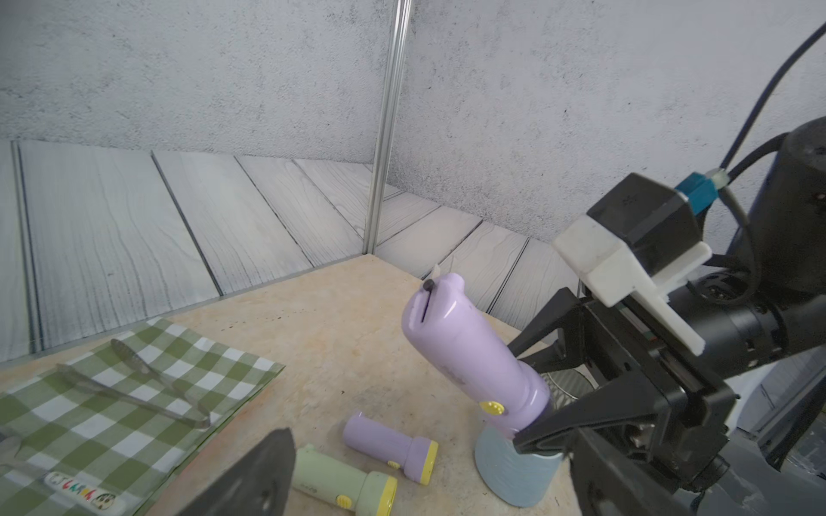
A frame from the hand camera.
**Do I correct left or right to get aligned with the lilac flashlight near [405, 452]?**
left

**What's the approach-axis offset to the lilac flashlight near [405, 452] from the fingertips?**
15.8 centimeters

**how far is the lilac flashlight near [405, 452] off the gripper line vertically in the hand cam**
down by 25.0 centimeters

